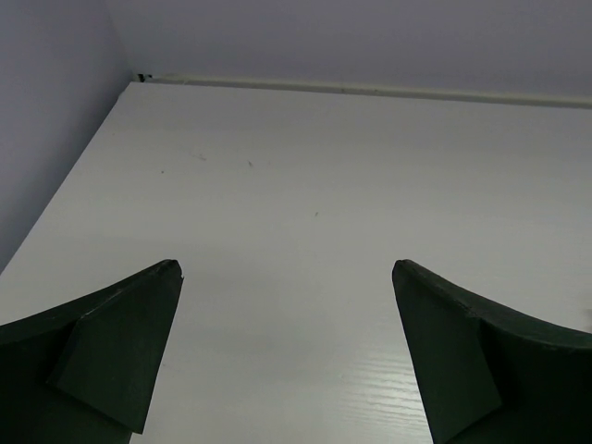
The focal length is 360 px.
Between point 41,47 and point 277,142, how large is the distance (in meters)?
0.25

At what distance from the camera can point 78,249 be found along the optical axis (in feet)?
1.04

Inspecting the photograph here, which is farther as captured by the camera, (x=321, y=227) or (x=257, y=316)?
(x=321, y=227)

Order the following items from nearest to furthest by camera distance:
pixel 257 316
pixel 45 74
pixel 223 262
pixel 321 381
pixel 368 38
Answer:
1. pixel 321 381
2. pixel 257 316
3. pixel 223 262
4. pixel 45 74
5. pixel 368 38

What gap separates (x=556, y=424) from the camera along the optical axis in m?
0.06

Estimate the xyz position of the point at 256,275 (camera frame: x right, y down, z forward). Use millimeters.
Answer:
(-35, 40, 299)

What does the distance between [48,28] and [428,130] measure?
0.41 meters

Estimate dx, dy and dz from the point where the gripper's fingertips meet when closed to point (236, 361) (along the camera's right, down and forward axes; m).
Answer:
(-0.038, 0.079, 0.107)

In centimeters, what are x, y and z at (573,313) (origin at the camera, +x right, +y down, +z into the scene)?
(21.2, 6.6, 27.6)

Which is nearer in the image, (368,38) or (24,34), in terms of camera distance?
(24,34)

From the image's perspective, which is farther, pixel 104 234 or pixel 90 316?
pixel 104 234

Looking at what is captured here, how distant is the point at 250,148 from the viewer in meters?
0.40

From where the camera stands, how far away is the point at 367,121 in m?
0.42

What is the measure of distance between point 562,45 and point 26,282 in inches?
23.90

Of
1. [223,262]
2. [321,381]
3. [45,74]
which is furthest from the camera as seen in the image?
[45,74]

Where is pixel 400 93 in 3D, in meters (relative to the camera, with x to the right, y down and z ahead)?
(0.135, -0.177, 0.479)

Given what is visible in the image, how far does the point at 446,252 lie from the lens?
0.31 m

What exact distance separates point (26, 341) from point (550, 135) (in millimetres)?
494

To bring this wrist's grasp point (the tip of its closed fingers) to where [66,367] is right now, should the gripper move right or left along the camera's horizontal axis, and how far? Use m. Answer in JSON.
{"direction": "left", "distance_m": 0.045}

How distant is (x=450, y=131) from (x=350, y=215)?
0.576 ft

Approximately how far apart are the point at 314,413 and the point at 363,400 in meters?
0.03

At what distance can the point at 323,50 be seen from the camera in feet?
1.49

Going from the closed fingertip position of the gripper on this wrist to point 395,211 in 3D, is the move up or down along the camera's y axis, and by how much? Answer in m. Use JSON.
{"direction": "up", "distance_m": 0.031}

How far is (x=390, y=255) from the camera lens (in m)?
0.31

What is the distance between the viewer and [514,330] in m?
0.07

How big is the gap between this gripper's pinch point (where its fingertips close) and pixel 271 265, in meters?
0.16

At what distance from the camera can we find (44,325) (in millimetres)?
81
